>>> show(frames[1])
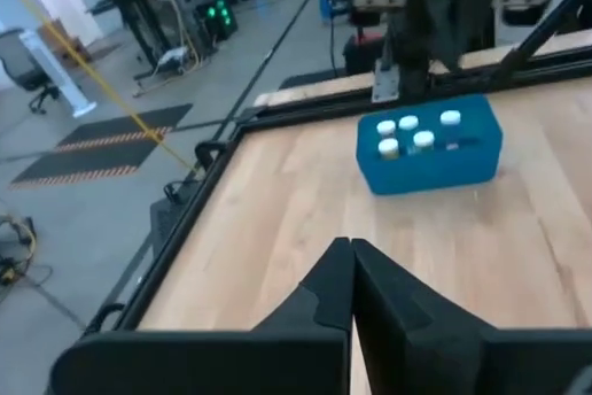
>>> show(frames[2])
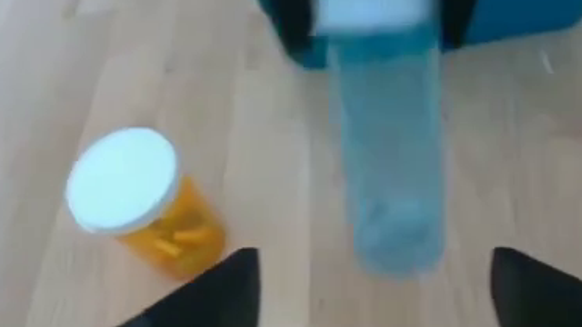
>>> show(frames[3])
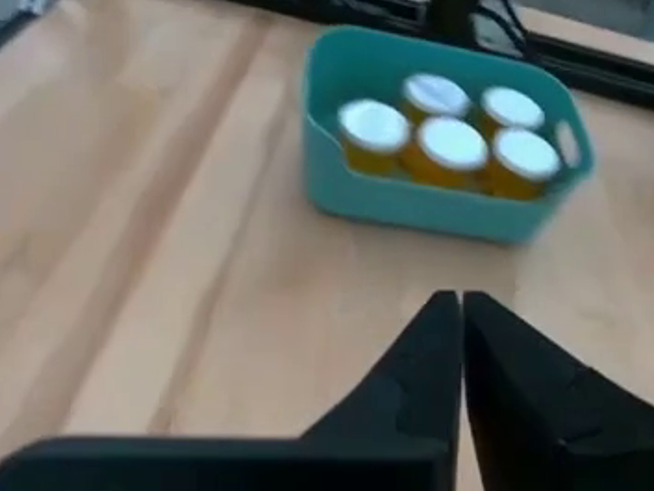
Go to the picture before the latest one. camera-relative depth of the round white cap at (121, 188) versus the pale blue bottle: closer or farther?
farther

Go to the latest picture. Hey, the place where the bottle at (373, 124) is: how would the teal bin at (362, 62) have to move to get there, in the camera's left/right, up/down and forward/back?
1.2 cm to the right, then 5.9 cm down, then 7.3 cm back

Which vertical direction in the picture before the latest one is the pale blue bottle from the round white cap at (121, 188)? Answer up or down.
up

